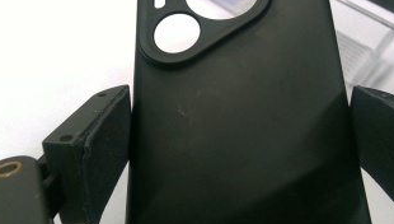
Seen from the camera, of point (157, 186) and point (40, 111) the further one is point (40, 111).
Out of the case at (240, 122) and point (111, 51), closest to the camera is the case at (240, 122).
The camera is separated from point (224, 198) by 78 millimetres.
